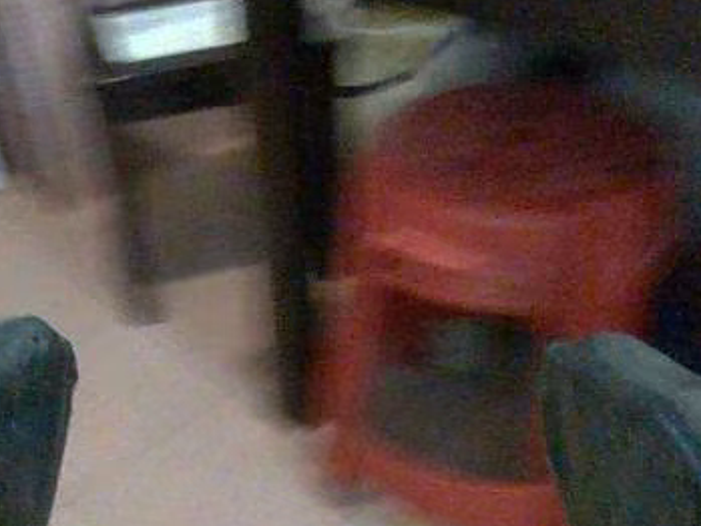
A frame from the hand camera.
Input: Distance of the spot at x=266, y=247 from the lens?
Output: 0.919 metres.
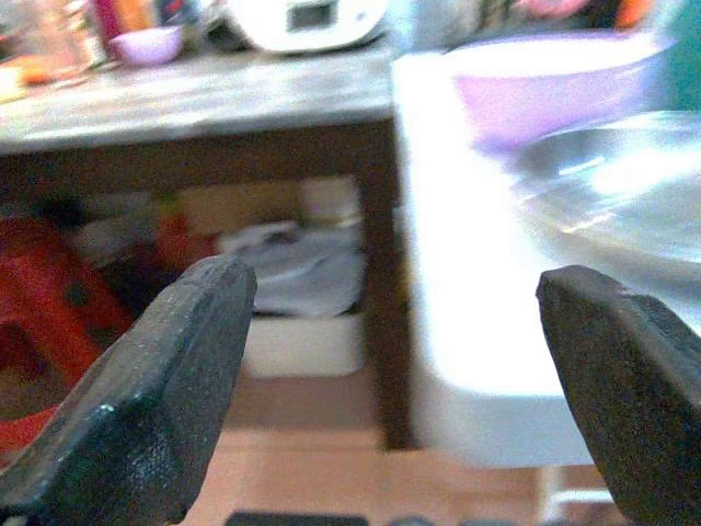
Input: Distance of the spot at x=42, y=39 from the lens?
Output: 0.966 metres.
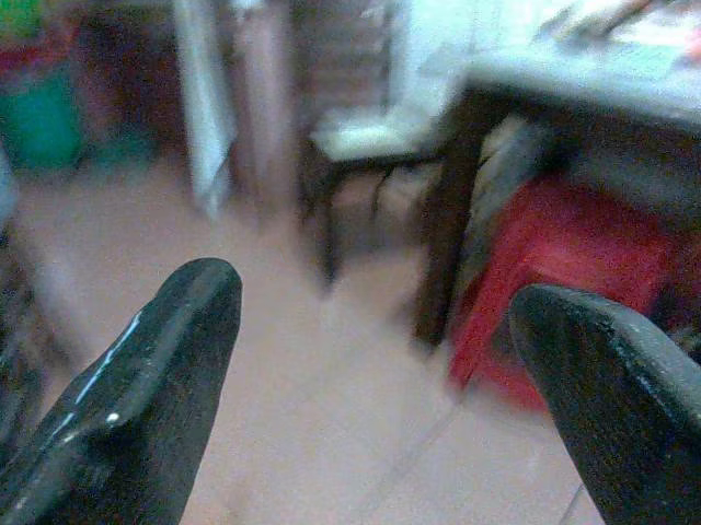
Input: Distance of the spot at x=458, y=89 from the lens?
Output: 0.791 metres.
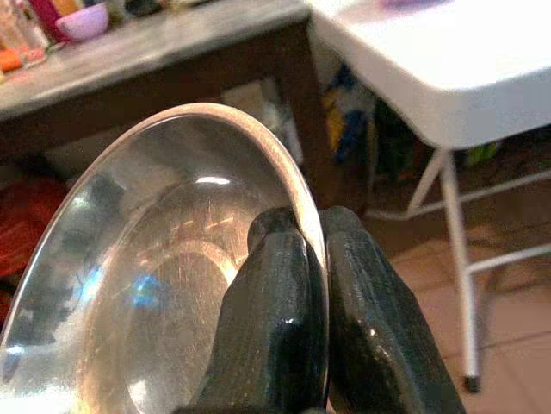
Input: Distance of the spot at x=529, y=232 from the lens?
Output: 0.939 metres.
